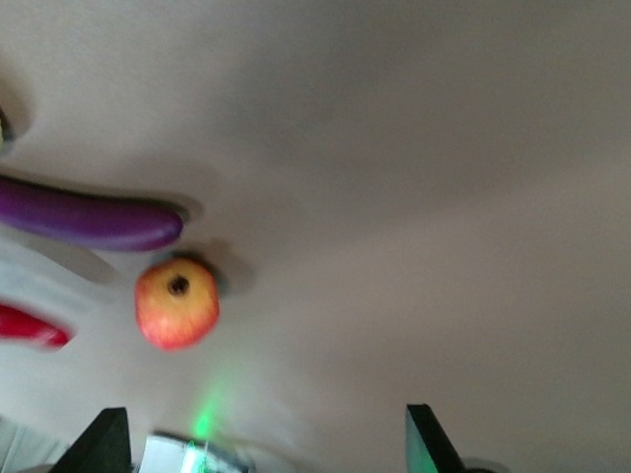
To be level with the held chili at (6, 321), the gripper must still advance 33.1cm.
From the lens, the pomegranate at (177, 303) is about 37.7cm away.
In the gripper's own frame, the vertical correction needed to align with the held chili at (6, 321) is 6.1cm down.
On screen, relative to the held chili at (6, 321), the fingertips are lower.
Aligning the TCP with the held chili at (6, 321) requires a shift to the left.
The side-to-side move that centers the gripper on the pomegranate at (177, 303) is 8.5cm to the left.
